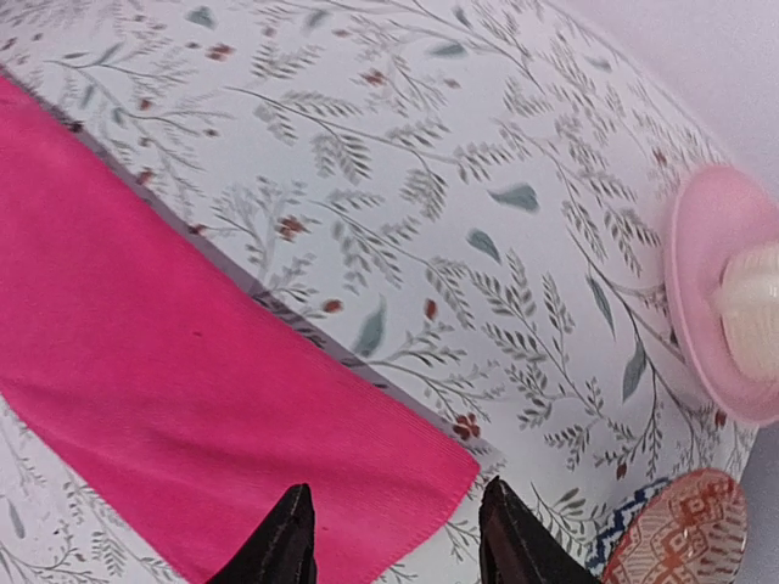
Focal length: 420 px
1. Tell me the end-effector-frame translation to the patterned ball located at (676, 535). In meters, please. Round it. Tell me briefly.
Go 0.18 m right, 0.13 m down and 0.04 m forward.
